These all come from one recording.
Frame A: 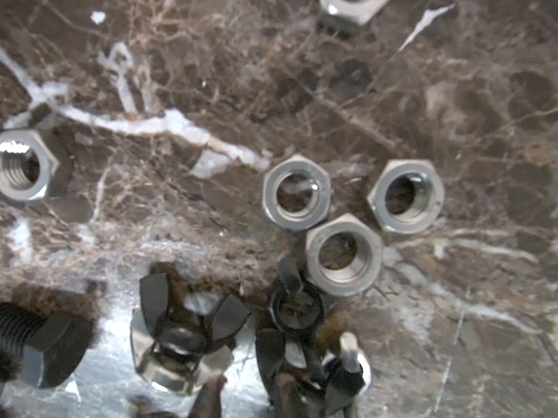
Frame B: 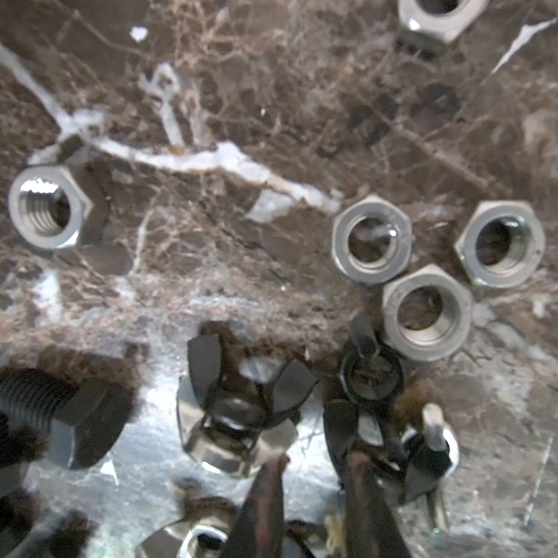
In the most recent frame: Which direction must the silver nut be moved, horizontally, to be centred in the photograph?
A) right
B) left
B)

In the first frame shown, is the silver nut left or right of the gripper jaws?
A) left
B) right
B)

